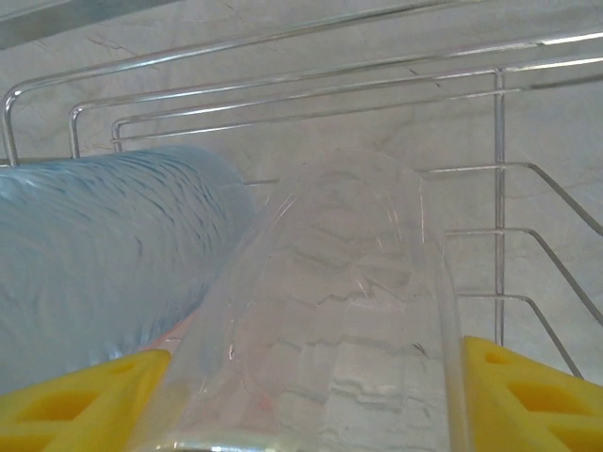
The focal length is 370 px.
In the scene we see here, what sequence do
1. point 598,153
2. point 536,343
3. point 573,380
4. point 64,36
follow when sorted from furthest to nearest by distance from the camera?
point 64,36
point 536,343
point 598,153
point 573,380

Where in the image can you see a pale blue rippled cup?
(105, 273)

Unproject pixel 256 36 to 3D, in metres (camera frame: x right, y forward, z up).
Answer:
(-0.021, 0.200, 0.104)

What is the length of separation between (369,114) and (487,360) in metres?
0.14

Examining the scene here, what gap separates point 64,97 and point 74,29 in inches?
1.62

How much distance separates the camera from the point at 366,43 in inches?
7.41

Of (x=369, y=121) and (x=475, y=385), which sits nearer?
(x=475, y=385)

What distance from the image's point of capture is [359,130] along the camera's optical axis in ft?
0.65

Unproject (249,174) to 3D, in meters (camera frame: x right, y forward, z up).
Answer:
(-0.027, 0.215, 0.031)

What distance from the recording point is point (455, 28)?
0.18m

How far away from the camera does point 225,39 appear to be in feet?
0.67

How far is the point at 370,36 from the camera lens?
0.19 m

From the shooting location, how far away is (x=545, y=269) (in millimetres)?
189

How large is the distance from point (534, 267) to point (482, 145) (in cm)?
6.9

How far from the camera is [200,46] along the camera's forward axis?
0.21 m

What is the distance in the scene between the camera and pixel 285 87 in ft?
0.66

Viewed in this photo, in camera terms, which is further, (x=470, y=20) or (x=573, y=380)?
(x=470, y=20)

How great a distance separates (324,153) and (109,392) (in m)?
0.16
